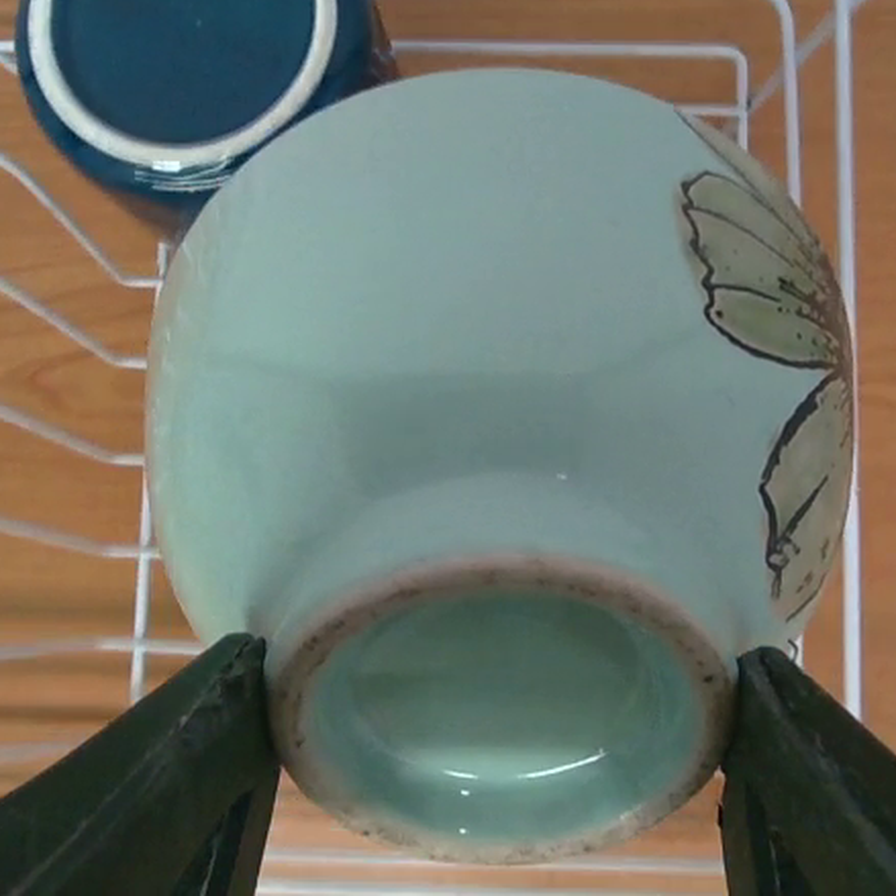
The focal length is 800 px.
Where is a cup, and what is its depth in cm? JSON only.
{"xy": [501, 427], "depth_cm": 8.4}
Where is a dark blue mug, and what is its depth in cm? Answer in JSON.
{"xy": [178, 37], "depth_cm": 18.1}
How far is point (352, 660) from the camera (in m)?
0.084
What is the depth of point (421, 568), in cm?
7.3
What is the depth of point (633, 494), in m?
0.084
